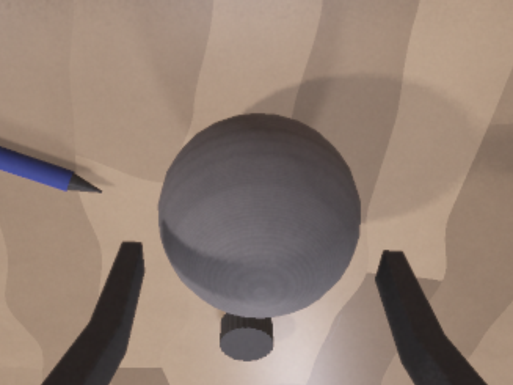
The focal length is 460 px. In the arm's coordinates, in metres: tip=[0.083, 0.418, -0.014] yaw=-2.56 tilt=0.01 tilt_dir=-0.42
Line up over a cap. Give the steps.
Cap: at (245, 337)
Going straight down, the gripper lands at: (256, 157)
Offset right in the image ≈ 0.000 m
Offset up in the image ≈ -0.096 m
Image right, in the arm's axes = (cos(yaw), sin(yaw)) = (cos(-2.56), sin(-2.56)) = (-0.836, -0.549)
Image up, in the arm's axes = (-sin(yaw), cos(yaw)) = (0.549, -0.836)
Move = offset right × image right + offset up × image up = 0.000 × (-0.836, -0.549) + (-0.096) × (0.549, -0.836) = (-0.053, 0.080) m
Goal = tip + move = (0.083, 0.418) + (-0.053, 0.080) = (0.030, 0.498) m
Length of the move = √((-0.053)² + 0.080²) = 0.096 m
Lined up already (within 0.02 m)? 0.096 ≥ 0.02, so no
